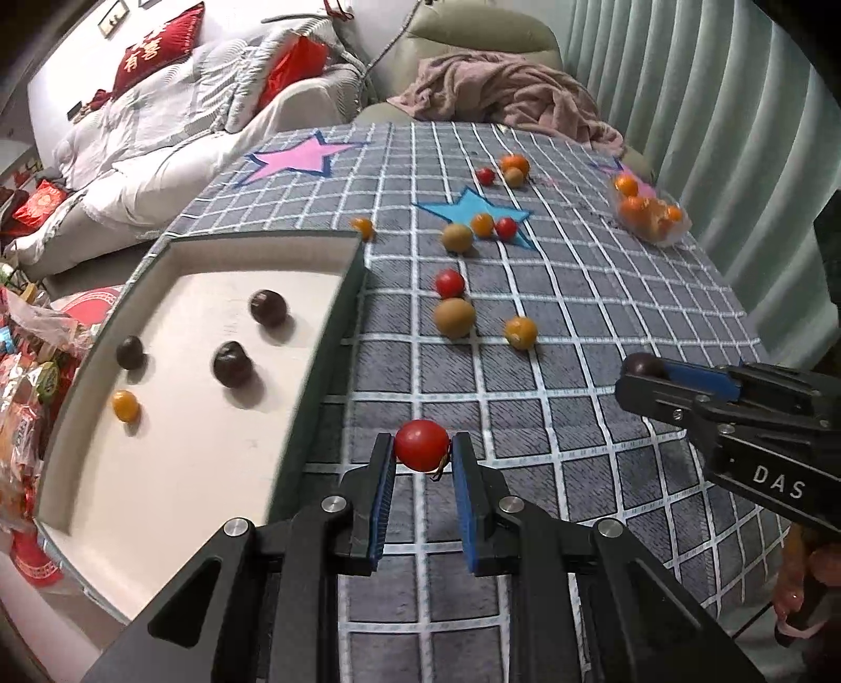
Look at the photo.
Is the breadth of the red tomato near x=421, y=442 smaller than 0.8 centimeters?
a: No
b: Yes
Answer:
a
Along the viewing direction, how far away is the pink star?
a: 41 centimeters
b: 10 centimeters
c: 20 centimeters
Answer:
a
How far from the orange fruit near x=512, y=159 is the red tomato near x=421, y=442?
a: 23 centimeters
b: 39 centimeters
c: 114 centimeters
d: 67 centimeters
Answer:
b
